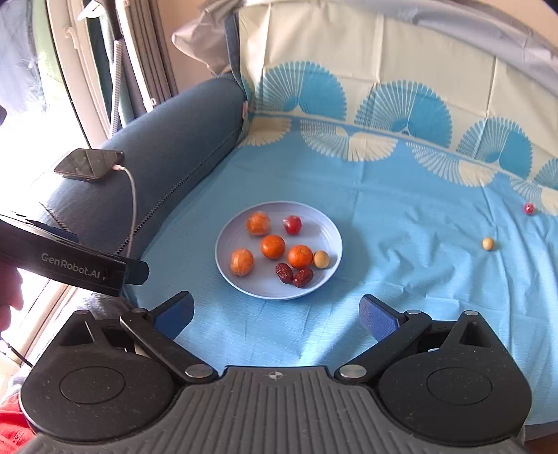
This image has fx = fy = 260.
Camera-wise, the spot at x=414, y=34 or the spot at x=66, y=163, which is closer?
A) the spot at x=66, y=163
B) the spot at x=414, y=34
A) the spot at x=66, y=163
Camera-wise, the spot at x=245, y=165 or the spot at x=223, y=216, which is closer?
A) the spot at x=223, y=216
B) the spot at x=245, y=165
A) the spot at x=223, y=216
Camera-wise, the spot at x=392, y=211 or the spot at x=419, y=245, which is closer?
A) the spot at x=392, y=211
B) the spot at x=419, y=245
B) the spot at x=419, y=245
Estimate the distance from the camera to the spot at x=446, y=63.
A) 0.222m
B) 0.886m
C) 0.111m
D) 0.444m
D) 0.444m
